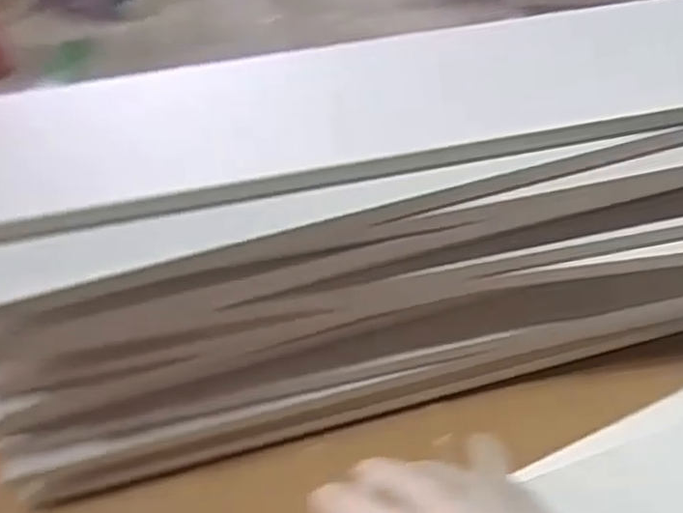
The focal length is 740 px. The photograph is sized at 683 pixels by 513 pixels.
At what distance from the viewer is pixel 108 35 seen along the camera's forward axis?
0.900m

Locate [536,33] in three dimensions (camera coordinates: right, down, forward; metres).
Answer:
(0.217, -0.244, 0.809)

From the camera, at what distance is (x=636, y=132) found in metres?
0.529

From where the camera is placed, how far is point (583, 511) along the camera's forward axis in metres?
0.360

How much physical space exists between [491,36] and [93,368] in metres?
0.554

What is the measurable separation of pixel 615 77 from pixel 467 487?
2.017 ft

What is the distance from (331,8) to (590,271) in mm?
487

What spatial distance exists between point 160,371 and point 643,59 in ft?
2.003

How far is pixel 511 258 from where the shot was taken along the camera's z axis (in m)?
0.551

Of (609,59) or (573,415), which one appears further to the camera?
(609,59)

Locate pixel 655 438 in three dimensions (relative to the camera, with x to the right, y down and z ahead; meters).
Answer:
(0.176, 0.102, 0.390)

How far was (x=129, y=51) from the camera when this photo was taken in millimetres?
888

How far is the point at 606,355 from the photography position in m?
0.551

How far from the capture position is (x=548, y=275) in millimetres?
554

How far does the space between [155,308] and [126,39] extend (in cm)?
51.2

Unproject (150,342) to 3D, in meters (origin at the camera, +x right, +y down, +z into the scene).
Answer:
(-0.117, 0.056, 0.488)

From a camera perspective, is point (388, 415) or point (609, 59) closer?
point (388, 415)

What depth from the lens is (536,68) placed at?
32.26 inches

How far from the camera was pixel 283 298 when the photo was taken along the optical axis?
0.528 meters

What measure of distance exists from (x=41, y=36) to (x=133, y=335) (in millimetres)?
522
